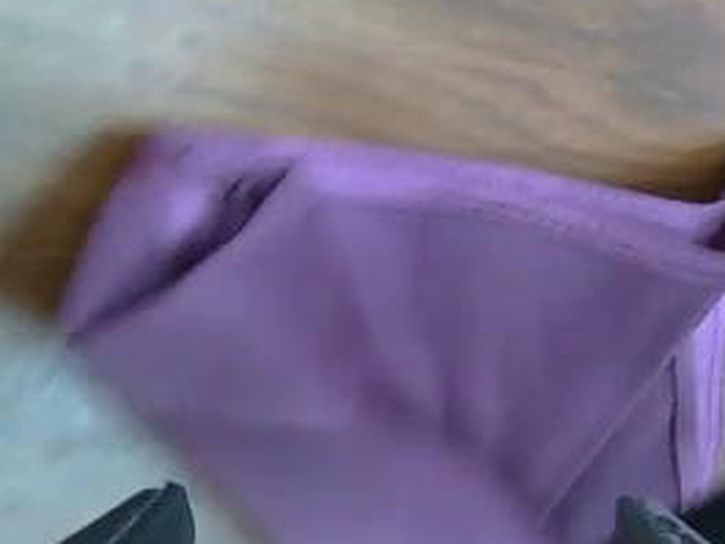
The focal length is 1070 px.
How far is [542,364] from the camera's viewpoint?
0.249 meters

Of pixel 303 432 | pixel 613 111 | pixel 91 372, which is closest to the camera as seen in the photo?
pixel 91 372

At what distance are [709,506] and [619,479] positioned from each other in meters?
0.052

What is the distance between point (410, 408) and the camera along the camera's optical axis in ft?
0.755

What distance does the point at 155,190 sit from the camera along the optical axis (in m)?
0.190

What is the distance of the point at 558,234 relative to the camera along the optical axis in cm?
24.2

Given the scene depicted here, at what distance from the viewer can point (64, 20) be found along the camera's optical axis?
0.589 ft

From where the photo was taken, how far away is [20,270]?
0.184 meters

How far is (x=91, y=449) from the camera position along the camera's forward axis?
197 mm

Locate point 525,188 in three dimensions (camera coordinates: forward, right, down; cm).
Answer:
(24.1, 3.7, -1.9)

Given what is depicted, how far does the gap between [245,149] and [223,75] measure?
0.045 ft

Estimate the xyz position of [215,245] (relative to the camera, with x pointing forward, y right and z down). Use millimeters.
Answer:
(198, -26, -4)

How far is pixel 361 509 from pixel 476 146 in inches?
3.22

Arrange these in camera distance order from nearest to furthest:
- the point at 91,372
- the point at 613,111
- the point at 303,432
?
the point at 91,372
the point at 303,432
the point at 613,111

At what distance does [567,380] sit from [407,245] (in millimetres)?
61

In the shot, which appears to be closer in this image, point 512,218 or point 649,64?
point 512,218

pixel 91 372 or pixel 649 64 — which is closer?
pixel 91 372

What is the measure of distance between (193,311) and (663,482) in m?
0.145

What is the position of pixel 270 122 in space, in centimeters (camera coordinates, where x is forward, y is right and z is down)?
(20.5, -1.7, -2.8)

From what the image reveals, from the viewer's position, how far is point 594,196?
0.831 feet

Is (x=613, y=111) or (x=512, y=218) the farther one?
(x=613, y=111)

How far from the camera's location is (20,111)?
179mm
